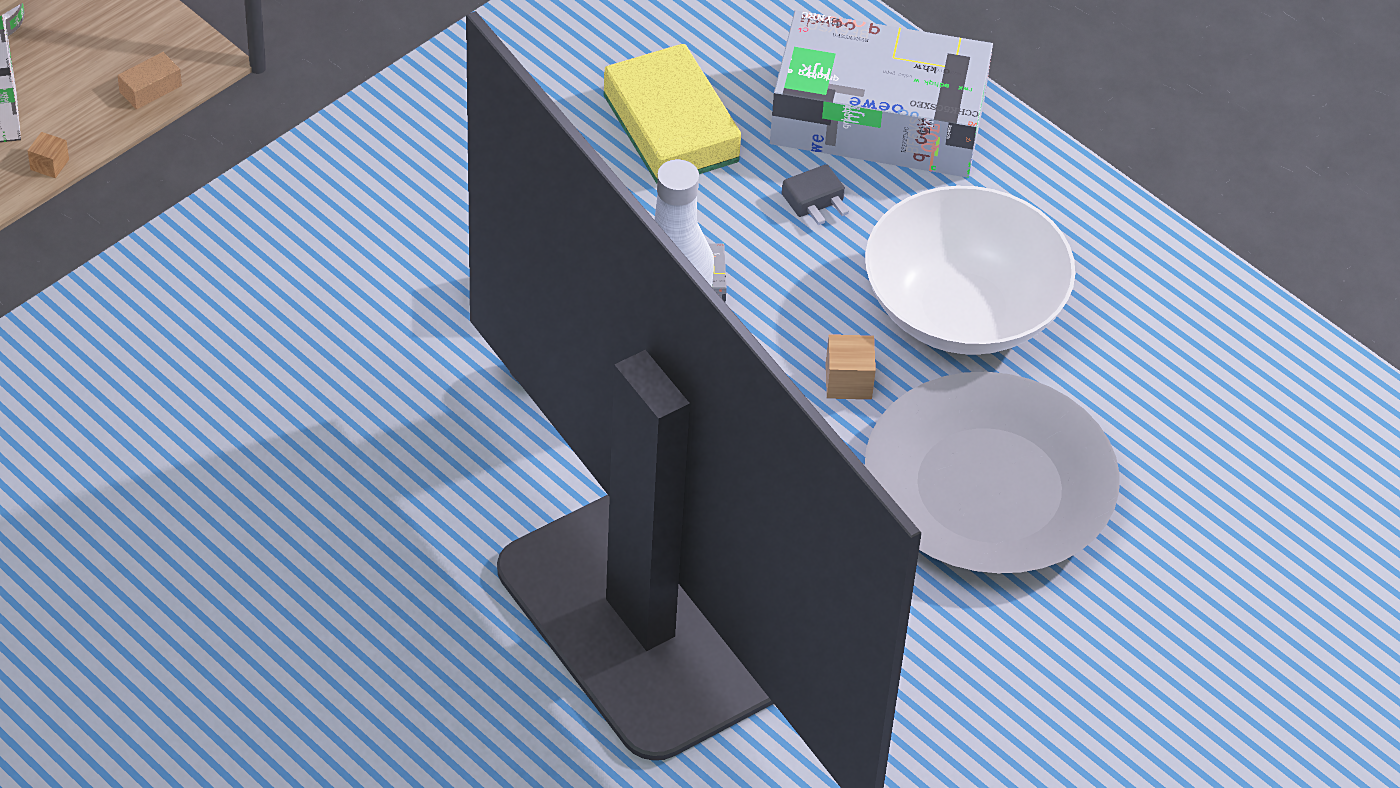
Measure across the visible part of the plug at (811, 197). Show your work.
Physical span ≈ 4.6 cm
Opposite edges: (791, 206), (843, 186)
Apparent span = √((843 − 791)² + (206 − 186)²) = 56 px
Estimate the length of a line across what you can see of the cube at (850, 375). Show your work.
Physical span ≈ 4.9 cm
Opposite edges: (850, 398), (851, 335)
Apparent span = √((851 − 850)² + (398 − 335)²) = 63 px
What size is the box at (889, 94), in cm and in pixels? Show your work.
Physical span ≈ 16.6 cm
Opposite edges: (778, 76), (981, 110)
Apparent span = √((981 − 778)² + (110 − 76)²) = 206 px
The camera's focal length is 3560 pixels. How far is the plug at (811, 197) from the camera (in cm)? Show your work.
Distance = focal length × physical span / apparent span = 3560 × 4.6 / 56 = 292.4 cm
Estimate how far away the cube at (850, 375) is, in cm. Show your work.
Distance = focal length × physical span / apparent span = 3560 × 4.9 / 63 = 276.9 cm
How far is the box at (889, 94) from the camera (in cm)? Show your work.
Distance = focal length × physical span / apparent span = 3560 × 16.6 / 206 = 286.9 cm
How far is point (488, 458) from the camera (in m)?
2.705
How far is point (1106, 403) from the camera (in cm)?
276.5
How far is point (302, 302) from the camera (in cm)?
279.6
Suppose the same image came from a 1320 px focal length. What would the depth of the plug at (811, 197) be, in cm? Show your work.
Distance = focal length × physical span / apparent span = 1320 × 4.6 / 56 = 108.4 cm
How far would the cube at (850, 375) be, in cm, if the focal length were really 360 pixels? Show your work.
Distance = focal length × physical span / apparent span = 360 × 4.9 / 63 = 28.0 cm
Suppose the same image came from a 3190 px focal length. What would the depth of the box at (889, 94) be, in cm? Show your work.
Distance = focal length × physical span / apparent span = 3190 × 16.6 / 206 = 257.1 cm
